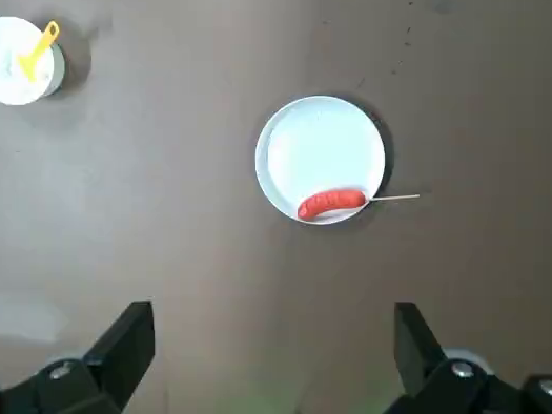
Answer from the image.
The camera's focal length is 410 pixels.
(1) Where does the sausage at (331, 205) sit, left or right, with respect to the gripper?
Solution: Right.
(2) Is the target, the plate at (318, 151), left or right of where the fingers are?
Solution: Right.
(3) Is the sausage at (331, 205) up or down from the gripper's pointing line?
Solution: Down.
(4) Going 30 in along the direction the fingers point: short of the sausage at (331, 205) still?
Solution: No.
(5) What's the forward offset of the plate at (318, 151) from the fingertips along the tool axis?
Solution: 44.2 cm.
